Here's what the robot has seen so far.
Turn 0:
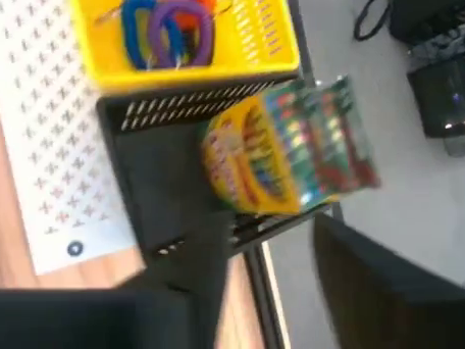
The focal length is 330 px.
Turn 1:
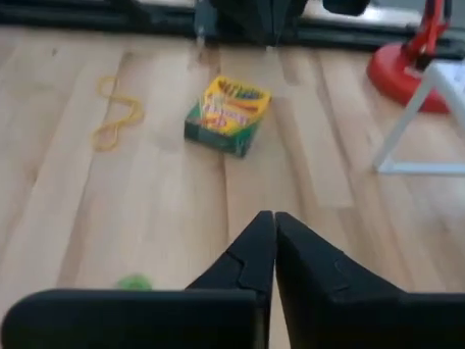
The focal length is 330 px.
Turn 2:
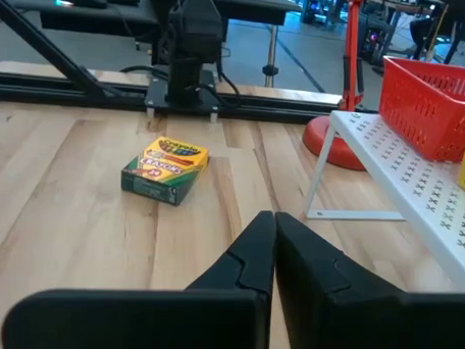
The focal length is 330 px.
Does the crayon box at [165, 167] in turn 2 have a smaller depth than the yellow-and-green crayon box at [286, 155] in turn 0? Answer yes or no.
no

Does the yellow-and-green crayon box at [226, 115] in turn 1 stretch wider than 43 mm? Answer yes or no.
yes

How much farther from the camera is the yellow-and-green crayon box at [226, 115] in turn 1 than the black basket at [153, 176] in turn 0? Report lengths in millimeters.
131 mm

